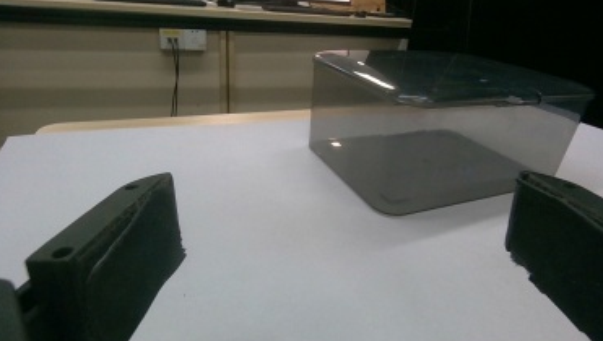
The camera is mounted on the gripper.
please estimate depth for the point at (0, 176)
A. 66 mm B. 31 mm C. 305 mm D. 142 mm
C
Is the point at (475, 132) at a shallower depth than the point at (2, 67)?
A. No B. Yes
B
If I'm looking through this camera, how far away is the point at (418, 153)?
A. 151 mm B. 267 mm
B
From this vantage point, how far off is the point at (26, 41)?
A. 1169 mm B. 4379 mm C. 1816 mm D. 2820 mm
A
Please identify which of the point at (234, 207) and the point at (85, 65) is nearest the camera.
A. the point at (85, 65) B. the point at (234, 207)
B
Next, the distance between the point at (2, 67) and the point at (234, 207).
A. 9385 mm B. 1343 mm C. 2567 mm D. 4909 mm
B
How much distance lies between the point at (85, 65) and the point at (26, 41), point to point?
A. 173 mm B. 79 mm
A
